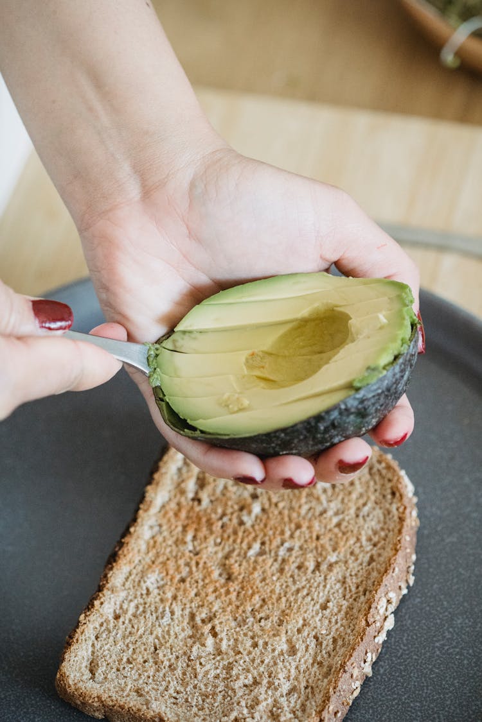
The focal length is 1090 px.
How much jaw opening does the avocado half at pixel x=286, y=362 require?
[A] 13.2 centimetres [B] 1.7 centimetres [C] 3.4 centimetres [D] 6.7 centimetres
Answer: [D] 6.7 centimetres
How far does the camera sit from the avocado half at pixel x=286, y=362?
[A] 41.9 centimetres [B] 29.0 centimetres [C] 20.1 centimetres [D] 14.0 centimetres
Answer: [A] 41.9 centimetres
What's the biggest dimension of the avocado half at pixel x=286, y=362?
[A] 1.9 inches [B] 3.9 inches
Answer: [B] 3.9 inches
